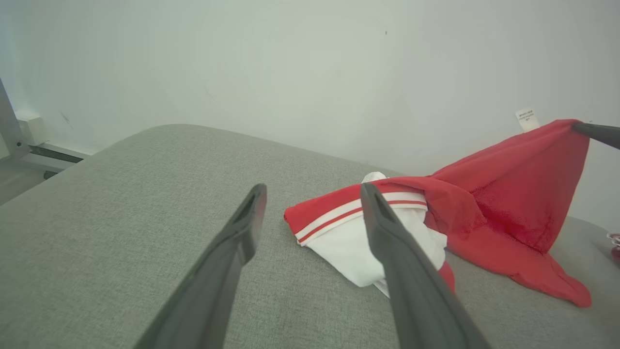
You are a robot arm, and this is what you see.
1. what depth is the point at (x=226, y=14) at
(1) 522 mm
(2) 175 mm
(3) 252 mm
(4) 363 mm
1
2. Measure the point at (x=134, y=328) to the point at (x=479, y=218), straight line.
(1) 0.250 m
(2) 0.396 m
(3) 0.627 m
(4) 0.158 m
2
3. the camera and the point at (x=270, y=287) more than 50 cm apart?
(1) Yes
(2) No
2
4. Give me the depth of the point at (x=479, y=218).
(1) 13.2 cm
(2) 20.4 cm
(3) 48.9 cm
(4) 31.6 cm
4
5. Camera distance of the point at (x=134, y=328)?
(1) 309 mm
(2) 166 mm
2
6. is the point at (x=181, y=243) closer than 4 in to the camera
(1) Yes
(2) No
2
